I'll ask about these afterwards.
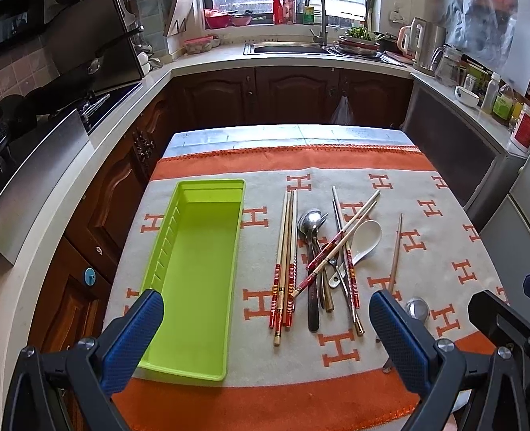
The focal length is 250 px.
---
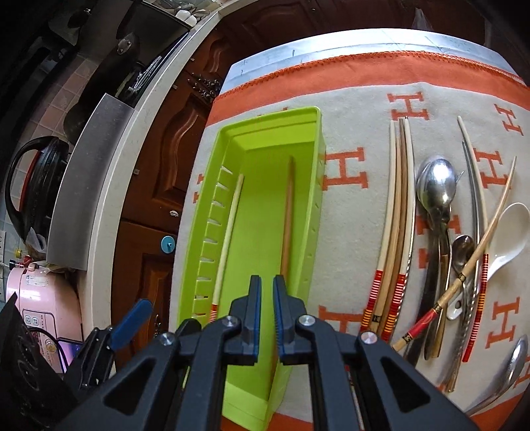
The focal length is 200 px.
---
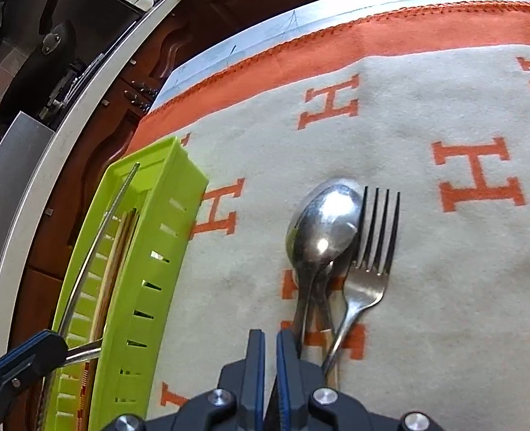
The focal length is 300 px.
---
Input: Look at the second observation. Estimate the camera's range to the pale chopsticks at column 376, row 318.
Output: approximately 13.3 centimetres
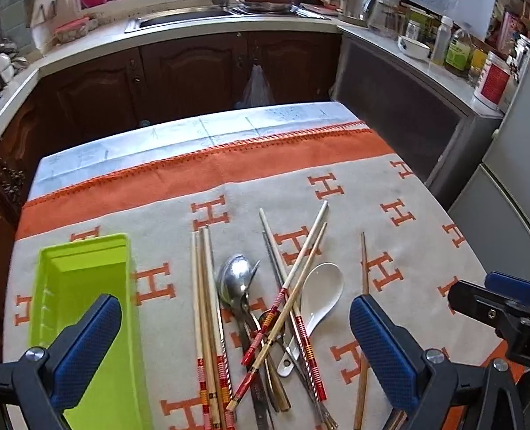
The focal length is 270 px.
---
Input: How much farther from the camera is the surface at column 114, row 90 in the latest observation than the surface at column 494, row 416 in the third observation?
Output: 66.4 centimetres
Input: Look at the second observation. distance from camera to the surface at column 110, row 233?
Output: approximately 26.3 centimetres
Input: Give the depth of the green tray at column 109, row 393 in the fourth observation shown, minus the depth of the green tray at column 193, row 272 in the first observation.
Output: -14.3 centimetres
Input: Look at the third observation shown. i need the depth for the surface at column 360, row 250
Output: approximately 14.2 centimetres
